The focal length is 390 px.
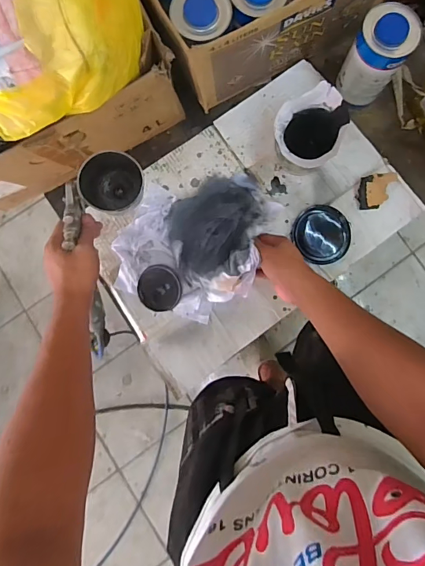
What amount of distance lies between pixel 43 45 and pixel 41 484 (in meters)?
0.414

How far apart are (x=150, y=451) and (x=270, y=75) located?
123.9 centimetres

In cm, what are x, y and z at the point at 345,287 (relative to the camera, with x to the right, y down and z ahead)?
(46.4, 0.0, 136.0)

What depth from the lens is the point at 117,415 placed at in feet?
4.759

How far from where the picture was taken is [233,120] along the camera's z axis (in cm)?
66.5

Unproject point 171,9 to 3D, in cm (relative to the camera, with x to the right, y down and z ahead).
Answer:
(-5.7, -36.8, 46.5)

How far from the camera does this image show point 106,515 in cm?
144.9

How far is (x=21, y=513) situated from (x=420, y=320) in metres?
1.273

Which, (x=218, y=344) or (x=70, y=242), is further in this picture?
(x=218, y=344)

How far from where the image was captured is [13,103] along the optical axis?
0.389m

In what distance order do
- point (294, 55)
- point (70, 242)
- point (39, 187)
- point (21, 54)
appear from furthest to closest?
point (39, 187) → point (294, 55) → point (70, 242) → point (21, 54)

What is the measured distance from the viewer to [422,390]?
1.305 feet

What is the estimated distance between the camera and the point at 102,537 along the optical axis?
1441mm

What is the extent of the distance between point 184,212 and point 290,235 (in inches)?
7.35

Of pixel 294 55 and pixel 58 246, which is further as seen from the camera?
pixel 294 55

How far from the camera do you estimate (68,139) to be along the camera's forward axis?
0.542m

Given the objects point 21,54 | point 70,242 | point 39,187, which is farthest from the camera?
point 39,187

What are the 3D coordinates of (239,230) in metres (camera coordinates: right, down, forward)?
(0.045, -0.089, 0.612)

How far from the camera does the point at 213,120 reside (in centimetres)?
66.5

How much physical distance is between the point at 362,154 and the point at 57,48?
1.674 ft

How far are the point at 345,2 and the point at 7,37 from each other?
0.462m

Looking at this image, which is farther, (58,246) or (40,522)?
(58,246)

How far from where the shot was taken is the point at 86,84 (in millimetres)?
414
